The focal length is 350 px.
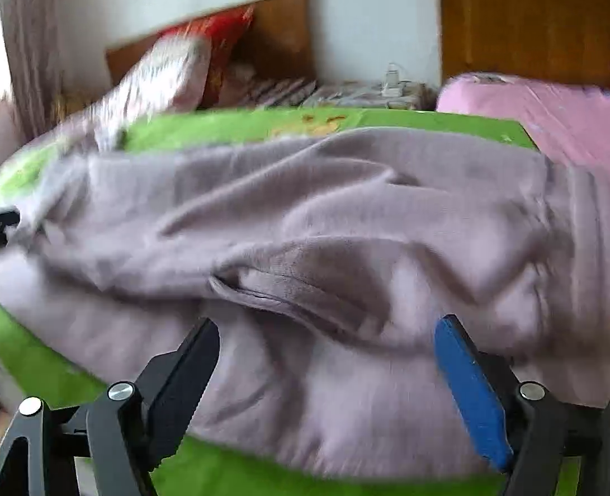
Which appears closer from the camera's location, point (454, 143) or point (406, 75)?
point (454, 143)

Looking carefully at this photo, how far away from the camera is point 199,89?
1262 mm

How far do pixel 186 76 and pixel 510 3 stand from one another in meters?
1.340

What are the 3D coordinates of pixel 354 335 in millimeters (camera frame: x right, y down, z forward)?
(25, 46, 178)

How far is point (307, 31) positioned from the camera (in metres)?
1.408

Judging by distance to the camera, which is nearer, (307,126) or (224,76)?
(307,126)

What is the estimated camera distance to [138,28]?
165.3cm

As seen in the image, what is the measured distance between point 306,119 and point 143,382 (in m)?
0.511

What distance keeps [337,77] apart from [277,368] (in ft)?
5.352

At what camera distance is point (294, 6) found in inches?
52.72

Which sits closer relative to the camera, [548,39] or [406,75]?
[548,39]

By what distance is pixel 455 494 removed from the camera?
11.9 cm

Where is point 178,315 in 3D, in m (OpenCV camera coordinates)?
(-0.087, 0.046, 0.224)

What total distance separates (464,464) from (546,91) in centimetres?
124.3

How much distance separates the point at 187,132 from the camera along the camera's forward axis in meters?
0.574

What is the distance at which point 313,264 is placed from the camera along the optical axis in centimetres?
18.9

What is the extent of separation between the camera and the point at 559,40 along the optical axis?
0.915m

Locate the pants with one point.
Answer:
[327,222]
